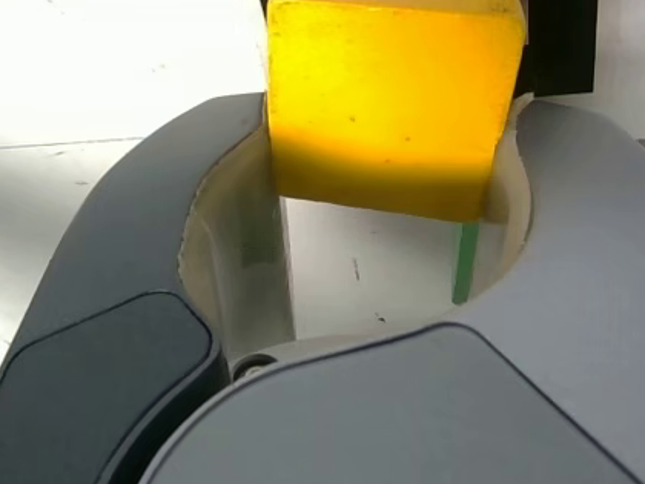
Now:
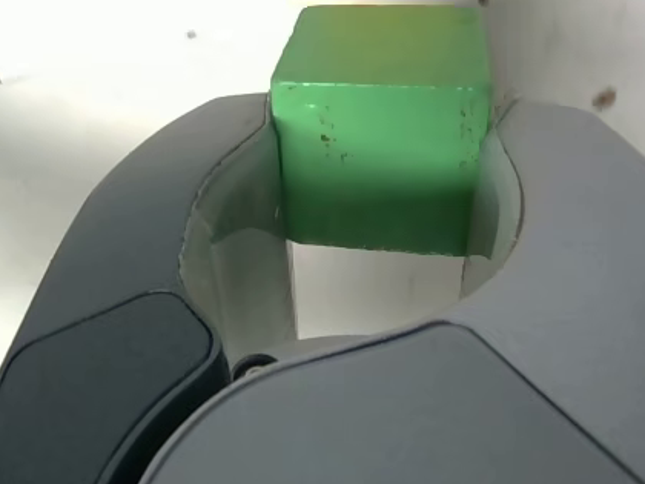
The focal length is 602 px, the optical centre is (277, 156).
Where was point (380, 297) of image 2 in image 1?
hidden
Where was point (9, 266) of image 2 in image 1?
out of view
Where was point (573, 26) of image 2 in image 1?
hidden
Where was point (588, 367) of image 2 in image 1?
on the gripper
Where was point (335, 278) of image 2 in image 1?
hidden
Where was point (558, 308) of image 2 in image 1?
on the gripper
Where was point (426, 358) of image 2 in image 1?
on the gripper
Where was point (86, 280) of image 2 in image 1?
on the gripper
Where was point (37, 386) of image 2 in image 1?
on the gripper
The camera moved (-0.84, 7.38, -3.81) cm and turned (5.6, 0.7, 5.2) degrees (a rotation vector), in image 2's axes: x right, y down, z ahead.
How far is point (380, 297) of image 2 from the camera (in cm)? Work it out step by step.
Same point in image 1: hidden, so can't triangulate
Depth by eye: about 33.8 cm
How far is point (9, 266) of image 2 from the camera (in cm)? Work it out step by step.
Same point in image 1: out of view, so can't triangulate
Depth by eye: about 37.6 cm
